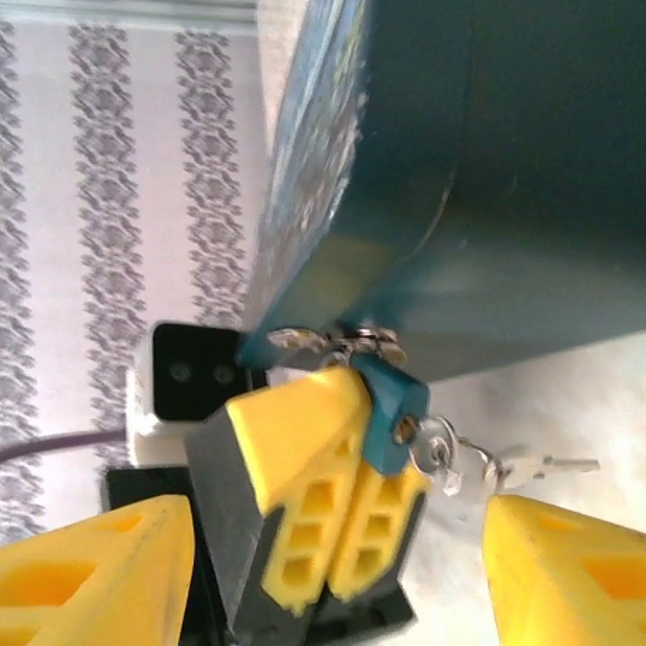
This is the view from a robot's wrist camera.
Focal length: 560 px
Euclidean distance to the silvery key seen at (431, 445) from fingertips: 4.2 cm
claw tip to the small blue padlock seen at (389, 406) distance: 4.5 cm
